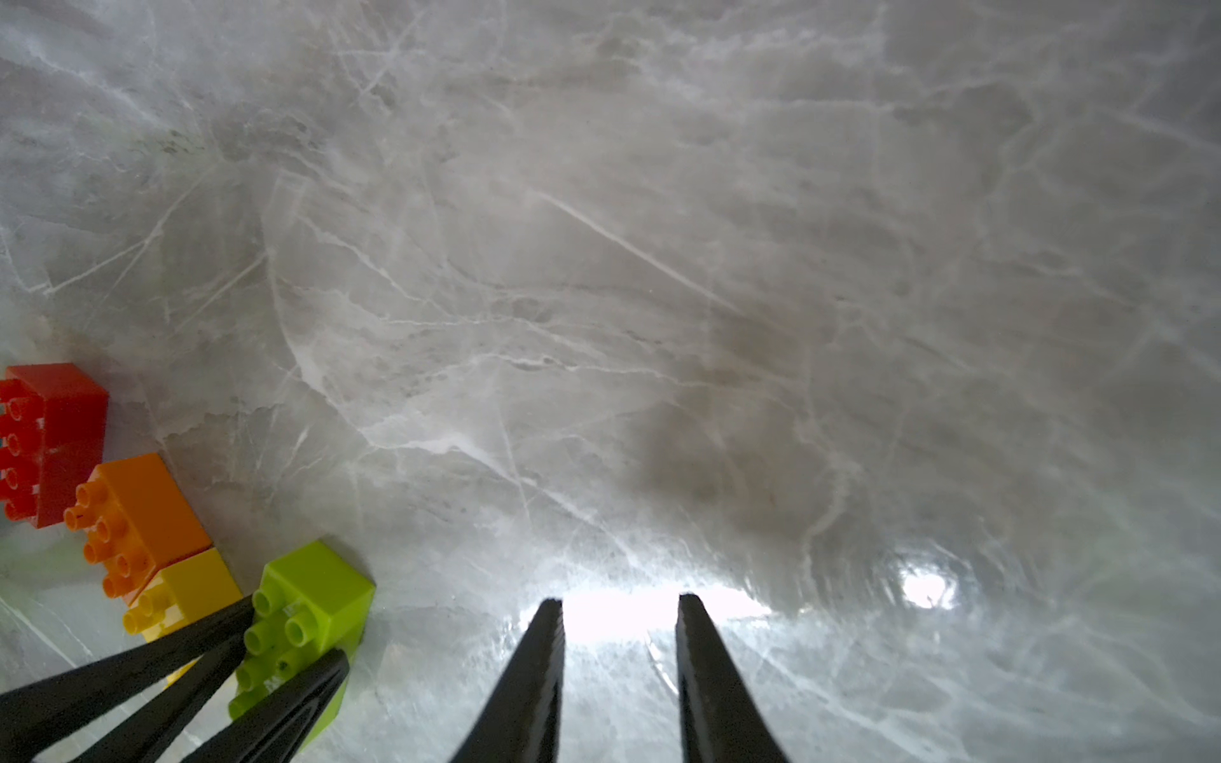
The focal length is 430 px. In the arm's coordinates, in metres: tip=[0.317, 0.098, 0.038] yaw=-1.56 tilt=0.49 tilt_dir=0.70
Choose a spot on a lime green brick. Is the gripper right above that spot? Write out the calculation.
Lime green brick: pixel (311, 597)
Going straight down, the gripper lands at: (644, 557)
Offset right in the image ≈ -0.110 m
Offset up in the image ≈ -0.023 m
Image right, in the arm's axes = (cos(yaw), sin(yaw)) = (cos(-1.56), sin(-1.56)) = (0.011, -1.000)
Image up, in the arm's axes = (-sin(yaw), cos(yaw)) = (1.000, 0.011)
Move = offset right × image right + offset up × image up = -0.110 × (0.011, -1.000) + (-0.023) × (1.000, 0.011) = (-0.024, 0.110) m
Target = tip + move = (0.317, 0.098) + (-0.024, 0.110) = (0.293, 0.208) m
Distance to move = √((-0.024)² + 0.110²) = 0.113 m
Lined up (within 0.02 m)? 0.113 ≥ 0.02, so no
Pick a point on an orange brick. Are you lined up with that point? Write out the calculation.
Orange brick: pixel (133, 512)
Going straight down, the gripper lands at: (644, 557)
Offset right in the image ≈ -0.208 m
Offset up in the image ≈ -0.008 m (measured in the arm's xy plane; from this camera angle, the point appears above the landing spot)
Image right, in the arm's axes = (cos(yaw), sin(yaw)) = (cos(-1.56), sin(-1.56)) = (0.011, -1.000)
Image up, in the arm's axes = (-sin(yaw), cos(yaw)) = (1.000, 0.011)
Move = offset right × image right + offset up × image up = -0.208 × (0.011, -1.000) + (-0.008) × (1.000, 0.011) = (-0.010, 0.208) m
Target = tip + move = (0.317, 0.098) + (-0.010, 0.208) = (0.307, 0.306) m
Distance to move = √((-0.010)² + 0.208²) = 0.208 m
Lined up (within 0.02 m)? 0.208 ≥ 0.02, so no
